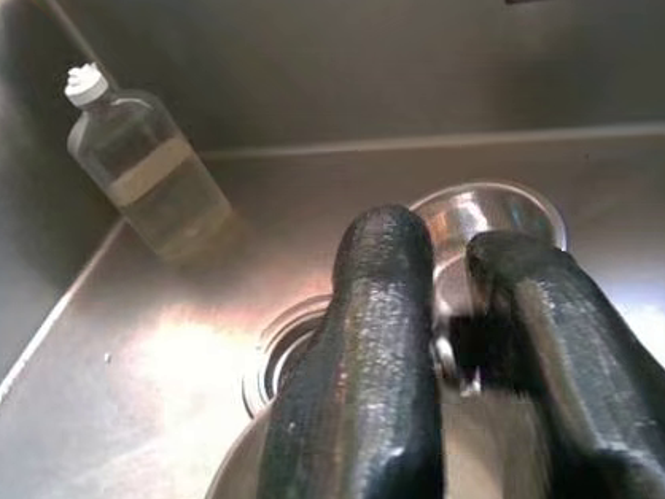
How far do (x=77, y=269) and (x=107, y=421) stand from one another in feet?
0.541

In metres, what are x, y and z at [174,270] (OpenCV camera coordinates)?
(-0.135, 0.018, 0.562)

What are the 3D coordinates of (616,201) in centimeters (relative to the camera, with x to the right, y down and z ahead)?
(19.0, -3.3, 41.4)

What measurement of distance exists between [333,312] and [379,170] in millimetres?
471

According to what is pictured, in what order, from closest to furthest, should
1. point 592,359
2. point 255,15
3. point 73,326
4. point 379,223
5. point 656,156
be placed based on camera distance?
point 592,359
point 379,223
point 656,156
point 255,15
point 73,326

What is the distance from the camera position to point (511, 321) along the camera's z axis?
0.073m

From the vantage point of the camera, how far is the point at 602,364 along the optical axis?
2.42 inches

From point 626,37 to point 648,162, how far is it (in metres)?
0.087

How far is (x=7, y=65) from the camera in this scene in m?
0.518

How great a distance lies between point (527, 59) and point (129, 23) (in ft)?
1.087

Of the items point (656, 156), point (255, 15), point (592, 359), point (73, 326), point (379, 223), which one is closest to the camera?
point (592, 359)

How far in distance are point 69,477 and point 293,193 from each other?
0.276m

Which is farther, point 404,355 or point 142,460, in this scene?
point 142,460

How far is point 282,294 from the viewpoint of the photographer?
19.45 inches

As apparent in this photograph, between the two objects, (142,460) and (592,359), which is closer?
(592,359)

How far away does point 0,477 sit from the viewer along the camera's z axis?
0.479 m

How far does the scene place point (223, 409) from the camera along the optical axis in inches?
17.47

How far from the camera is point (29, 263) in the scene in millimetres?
543

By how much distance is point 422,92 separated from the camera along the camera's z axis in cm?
49.0

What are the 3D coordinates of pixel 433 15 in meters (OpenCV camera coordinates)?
(0.071, -0.162, 0.430)

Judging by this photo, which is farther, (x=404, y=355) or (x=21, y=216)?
(x=21, y=216)

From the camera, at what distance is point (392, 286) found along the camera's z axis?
0.071m

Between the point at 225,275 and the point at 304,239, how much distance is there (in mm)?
73
